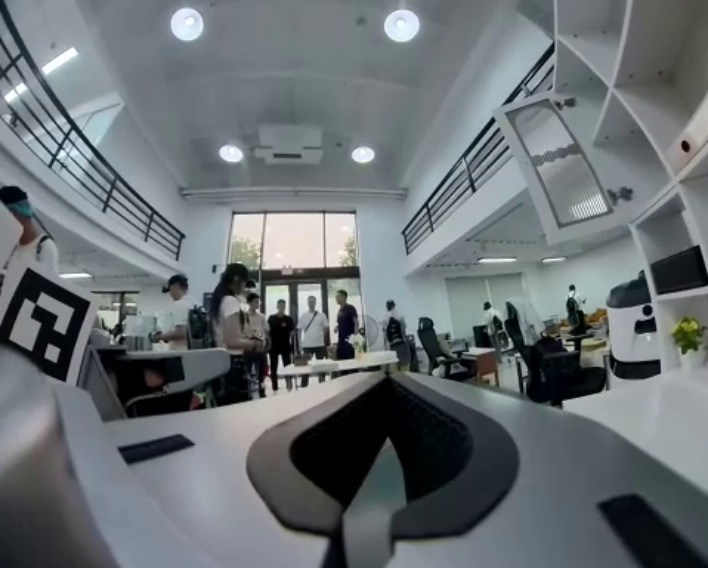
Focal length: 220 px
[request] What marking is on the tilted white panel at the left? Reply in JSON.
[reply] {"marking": "black and white square fiducial pattern"}
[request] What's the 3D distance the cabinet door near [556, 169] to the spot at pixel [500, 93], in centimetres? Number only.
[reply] 329
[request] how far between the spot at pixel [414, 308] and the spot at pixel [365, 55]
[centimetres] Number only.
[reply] 608
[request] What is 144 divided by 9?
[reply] 144 divided by 9 is 16.
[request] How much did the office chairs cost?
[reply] Can't tell from the photo.
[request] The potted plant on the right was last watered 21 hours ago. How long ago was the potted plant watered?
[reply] 21 hours ago.
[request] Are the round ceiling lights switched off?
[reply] No, they're on.
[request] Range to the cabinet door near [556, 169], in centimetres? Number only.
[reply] 53
